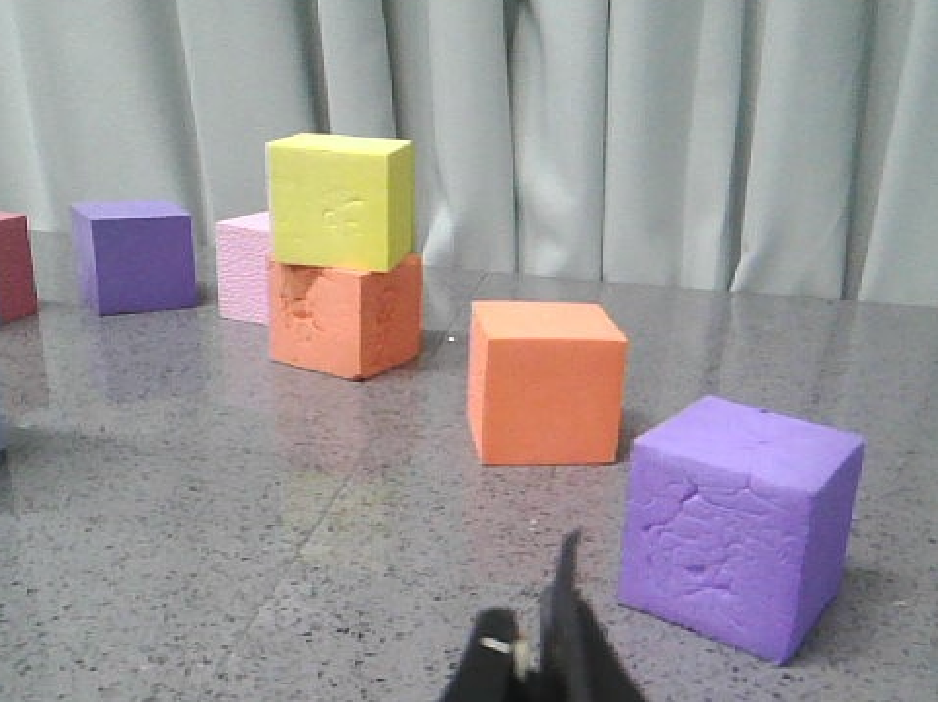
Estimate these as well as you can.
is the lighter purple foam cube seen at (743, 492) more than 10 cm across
no
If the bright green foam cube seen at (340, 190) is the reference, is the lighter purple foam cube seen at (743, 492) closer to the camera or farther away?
closer
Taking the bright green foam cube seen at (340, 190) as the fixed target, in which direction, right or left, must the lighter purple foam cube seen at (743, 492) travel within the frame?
left
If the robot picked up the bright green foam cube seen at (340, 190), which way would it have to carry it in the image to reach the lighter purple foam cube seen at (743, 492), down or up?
down
